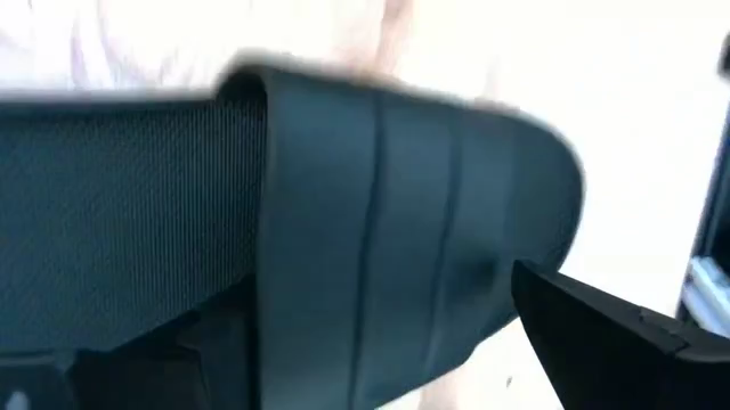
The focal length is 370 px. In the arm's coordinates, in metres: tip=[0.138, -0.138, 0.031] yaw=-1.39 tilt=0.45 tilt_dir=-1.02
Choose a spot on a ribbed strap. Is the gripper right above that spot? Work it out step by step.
Ribbed strap: pixel (456, 240)
Where the gripper would land: (396, 269)
Offset right in the image ≈ 0.023 m
Offset up in the image ≈ 0.006 m
Image right, in the arm's axes = (cos(yaw), sin(yaw)) = (cos(-1.39), sin(-1.39)) = (0.180, -0.984)
Image up, in the arm's axes = (-sin(yaw), cos(yaw)) = (0.984, 0.180)
Move = offset right · image right + offset up · image up = 0.023 · (0.180, -0.984) + 0.006 · (0.984, 0.180) = (0.010, -0.022) m
Goal = tip + move = (0.138, -0.138) + (0.010, -0.022) = (0.148, -0.160) m
Length of the move = √(0.010² + (-0.022)²) = 0.024 m
Lined up (within 0.02 m)? 0.024 ≥ 0.02, so no
